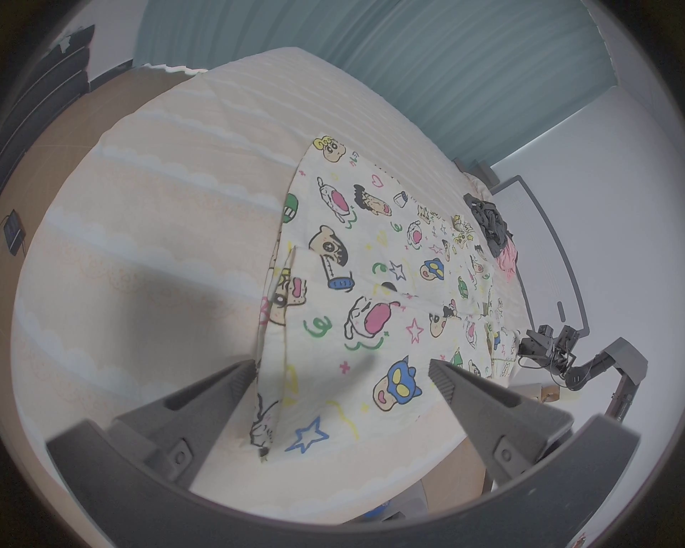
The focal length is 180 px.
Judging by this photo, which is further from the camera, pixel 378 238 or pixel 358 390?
pixel 378 238

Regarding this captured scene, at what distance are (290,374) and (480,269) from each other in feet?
1.660

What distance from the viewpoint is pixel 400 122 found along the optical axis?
68.0 centimetres

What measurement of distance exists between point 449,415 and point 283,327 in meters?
0.227

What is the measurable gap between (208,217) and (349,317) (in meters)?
0.128

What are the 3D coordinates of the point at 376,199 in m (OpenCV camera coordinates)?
(0.049, -0.102, 0.242)

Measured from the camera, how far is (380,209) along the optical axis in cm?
23.7

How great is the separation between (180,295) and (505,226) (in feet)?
3.993

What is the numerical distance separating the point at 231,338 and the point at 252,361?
20 millimetres

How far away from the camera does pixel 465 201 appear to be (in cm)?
72.3

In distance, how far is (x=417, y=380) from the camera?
0.147 meters

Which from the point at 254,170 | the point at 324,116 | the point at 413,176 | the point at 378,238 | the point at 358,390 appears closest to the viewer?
the point at 358,390

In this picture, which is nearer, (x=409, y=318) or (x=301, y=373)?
(x=301, y=373)

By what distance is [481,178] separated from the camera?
4.877 ft

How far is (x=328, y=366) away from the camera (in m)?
0.102

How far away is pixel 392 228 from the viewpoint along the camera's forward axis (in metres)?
0.233

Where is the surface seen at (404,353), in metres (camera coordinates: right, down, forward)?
(0.054, 0.069, 0.148)

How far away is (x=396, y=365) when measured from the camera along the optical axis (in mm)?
138

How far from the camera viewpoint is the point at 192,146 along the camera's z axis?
0.123 metres

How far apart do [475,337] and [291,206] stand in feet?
1.087

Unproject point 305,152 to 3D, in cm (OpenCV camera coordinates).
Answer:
(-4.6, -15.2, 20.5)

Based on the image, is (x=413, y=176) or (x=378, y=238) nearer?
(x=378, y=238)

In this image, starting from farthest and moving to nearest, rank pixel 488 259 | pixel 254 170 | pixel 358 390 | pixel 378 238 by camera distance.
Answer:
pixel 488 259, pixel 378 238, pixel 254 170, pixel 358 390
